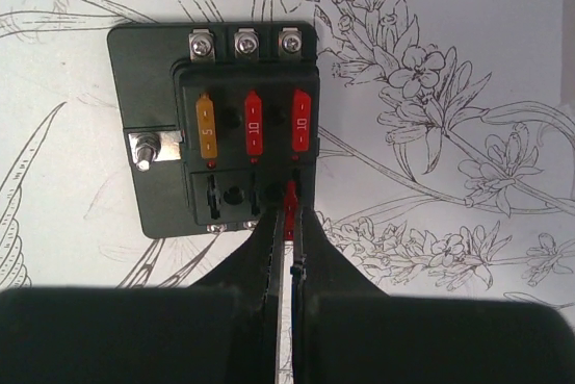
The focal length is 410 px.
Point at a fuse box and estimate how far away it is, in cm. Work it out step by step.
Location: (223, 137)
Endpoints: (124, 132), (317, 122)
Apparent size = sqrt((317 - 124)**2 + (132 - 122)**2) = 193 px
Physical size ~ 7.0 cm
Depth = focal length * physical size / apparent size = 410 * 7.0 / 193 = 14.9 cm
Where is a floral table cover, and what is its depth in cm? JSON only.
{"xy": [498, 8], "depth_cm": 15.8}
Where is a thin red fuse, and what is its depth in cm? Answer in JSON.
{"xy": [290, 205], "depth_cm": 14.8}
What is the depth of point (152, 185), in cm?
15.8
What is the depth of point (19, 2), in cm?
12.7
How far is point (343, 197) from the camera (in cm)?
18.6
